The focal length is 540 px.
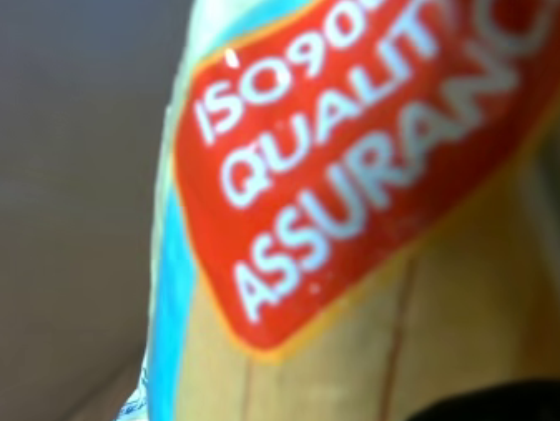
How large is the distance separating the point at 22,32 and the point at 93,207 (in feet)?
0.314

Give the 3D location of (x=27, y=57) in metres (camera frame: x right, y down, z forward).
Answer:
(-0.084, -0.051, 0.183)

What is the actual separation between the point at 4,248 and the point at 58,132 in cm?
8.0

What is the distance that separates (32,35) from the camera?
0.178 metres

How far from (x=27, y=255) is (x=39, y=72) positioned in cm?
11.2

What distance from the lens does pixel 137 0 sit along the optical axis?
0.588 feet

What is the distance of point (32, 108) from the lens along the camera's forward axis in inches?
7.86

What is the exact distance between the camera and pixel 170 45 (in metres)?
0.197

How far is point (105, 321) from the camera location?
34.6 centimetres

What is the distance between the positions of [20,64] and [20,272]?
0.429 feet

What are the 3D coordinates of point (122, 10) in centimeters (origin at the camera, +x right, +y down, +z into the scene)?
(-5.2, -6.5, 18.0)

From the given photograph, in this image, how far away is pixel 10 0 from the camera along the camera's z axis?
0.166 m

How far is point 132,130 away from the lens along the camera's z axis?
22.3 cm

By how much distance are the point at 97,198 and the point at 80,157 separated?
0.029 m

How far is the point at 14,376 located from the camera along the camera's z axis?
1.205ft

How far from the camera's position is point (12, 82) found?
0.618ft

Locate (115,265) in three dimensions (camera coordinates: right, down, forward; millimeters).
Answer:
(-90, 30, 298)
